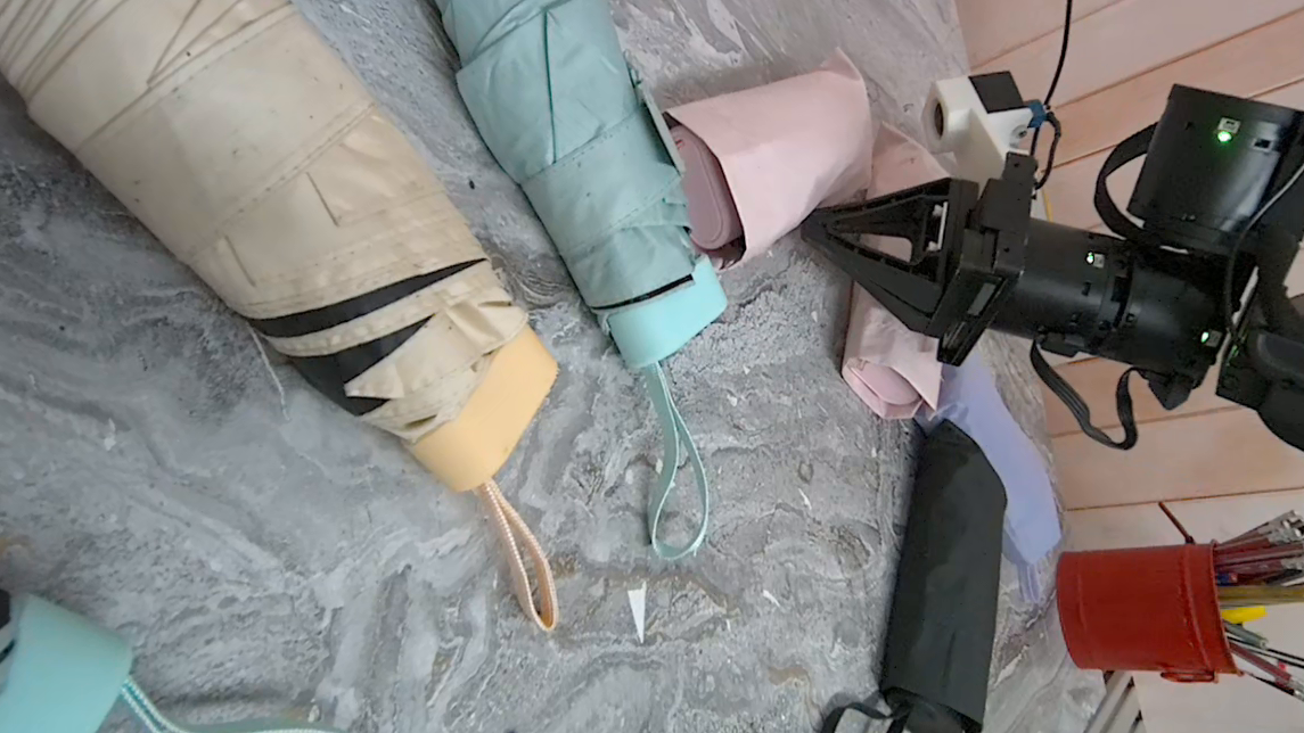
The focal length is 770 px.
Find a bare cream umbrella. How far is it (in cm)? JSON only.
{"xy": [156, 48], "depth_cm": 16.5}
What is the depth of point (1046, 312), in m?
0.357
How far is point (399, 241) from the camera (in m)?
0.199
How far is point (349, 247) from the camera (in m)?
0.189
